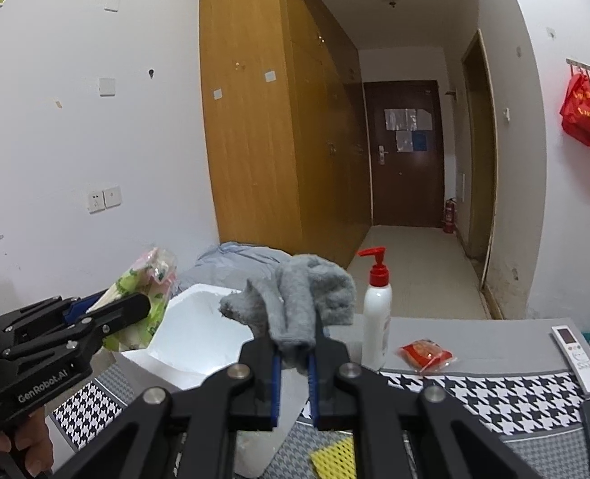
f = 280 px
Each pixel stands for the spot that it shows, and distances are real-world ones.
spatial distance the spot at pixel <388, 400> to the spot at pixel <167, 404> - 6 cm
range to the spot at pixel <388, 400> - 6 cm
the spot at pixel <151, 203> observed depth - 126 cm
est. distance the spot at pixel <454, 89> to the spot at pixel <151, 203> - 343 cm
